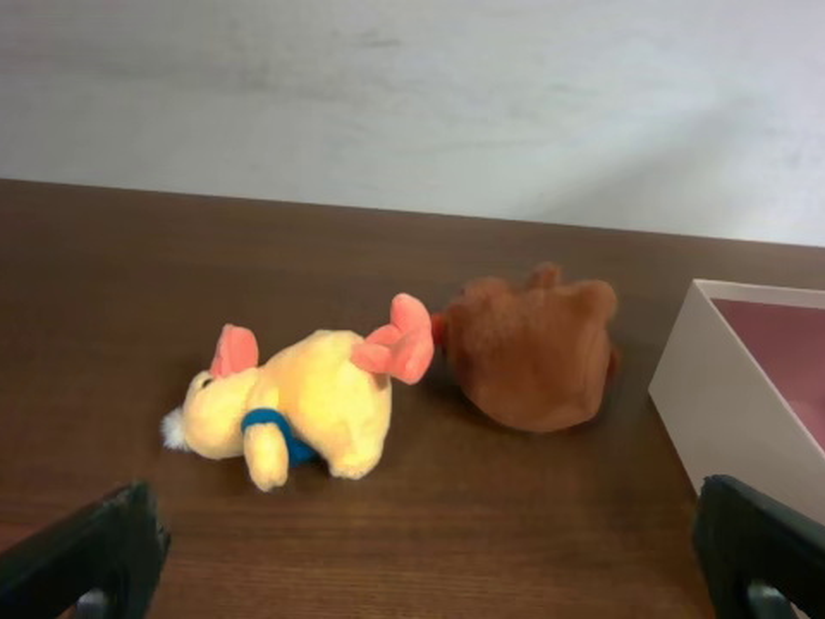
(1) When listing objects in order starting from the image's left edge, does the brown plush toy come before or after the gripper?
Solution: after
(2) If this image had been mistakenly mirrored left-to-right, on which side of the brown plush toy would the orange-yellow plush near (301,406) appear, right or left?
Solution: right
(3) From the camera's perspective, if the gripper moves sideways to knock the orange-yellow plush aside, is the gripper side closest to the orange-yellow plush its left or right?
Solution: left
